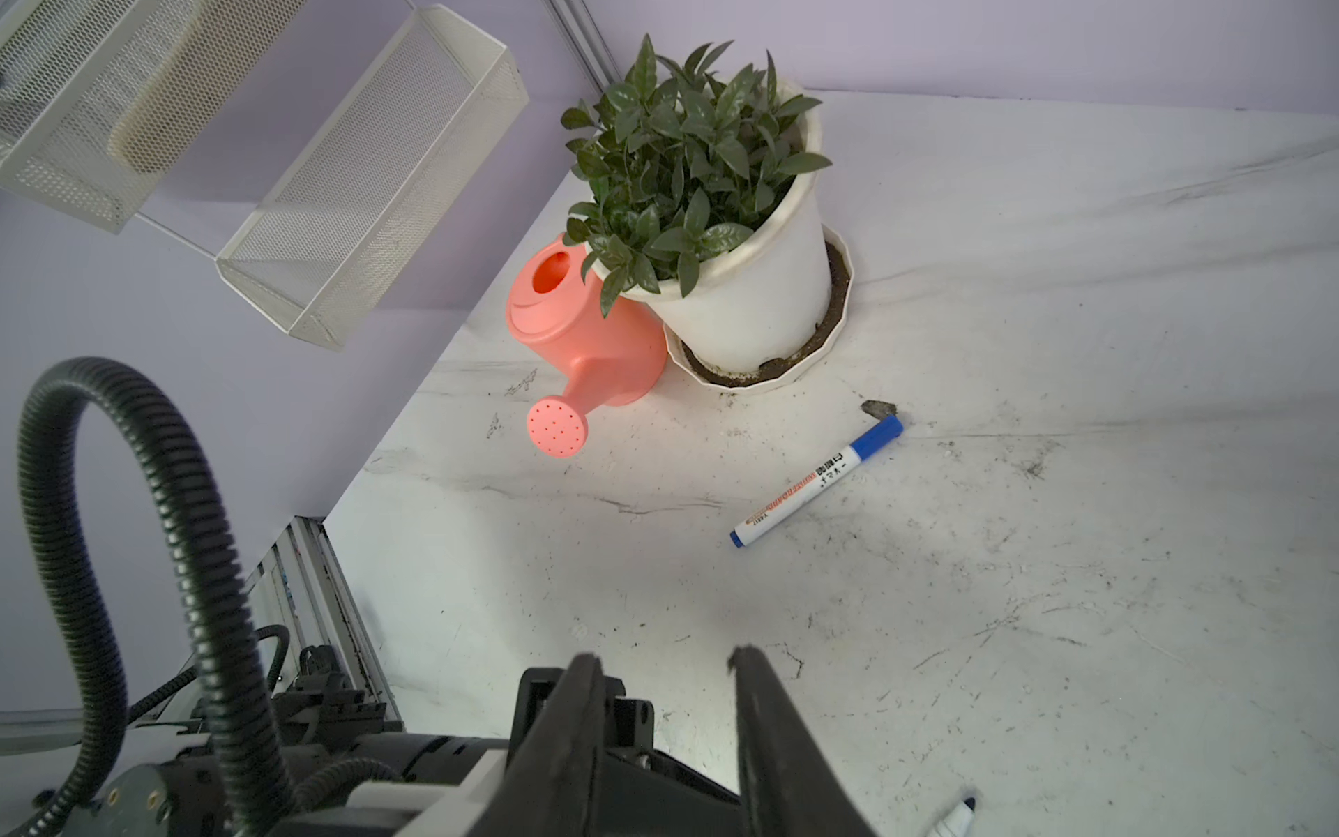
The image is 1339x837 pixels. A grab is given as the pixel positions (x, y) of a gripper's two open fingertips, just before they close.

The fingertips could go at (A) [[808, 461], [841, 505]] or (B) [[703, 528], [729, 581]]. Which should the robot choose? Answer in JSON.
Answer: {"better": "A", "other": "misses"}

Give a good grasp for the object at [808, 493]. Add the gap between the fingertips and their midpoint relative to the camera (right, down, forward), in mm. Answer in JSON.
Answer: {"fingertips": [[802, 468], [831, 508]], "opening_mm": 34, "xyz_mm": [109, 52, 330]}

